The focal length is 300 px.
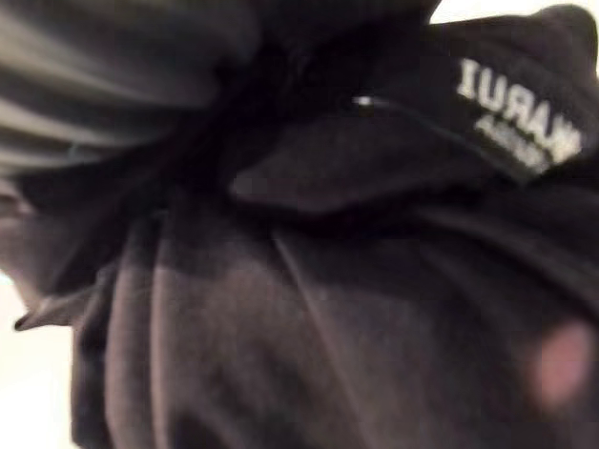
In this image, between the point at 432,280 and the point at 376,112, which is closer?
the point at 432,280

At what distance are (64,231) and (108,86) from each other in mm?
46

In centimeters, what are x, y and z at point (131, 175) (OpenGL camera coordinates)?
(-3.8, 1.1, -6.8)

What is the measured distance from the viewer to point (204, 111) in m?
0.08

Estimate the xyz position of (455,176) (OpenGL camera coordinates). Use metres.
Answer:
(0.030, 0.009, -0.059)

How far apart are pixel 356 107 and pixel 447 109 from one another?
20 mm

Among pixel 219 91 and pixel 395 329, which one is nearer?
pixel 395 329

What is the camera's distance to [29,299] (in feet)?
0.24

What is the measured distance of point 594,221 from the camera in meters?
0.05

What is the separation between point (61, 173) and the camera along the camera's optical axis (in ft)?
0.21

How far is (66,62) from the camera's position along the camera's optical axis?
7.7cm

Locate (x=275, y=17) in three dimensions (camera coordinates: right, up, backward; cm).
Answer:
(-0.6, 4.7, -7.1)

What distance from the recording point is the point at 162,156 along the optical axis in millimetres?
69

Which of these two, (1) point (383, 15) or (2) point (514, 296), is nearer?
(2) point (514, 296)

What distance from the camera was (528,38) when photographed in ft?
0.22

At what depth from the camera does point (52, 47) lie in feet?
0.24

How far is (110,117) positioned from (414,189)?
0.07 metres

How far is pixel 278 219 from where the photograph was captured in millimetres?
60

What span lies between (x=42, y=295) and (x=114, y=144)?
4.1 cm

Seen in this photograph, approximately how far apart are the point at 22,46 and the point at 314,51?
0.07m

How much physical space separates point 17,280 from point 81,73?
5.6 centimetres
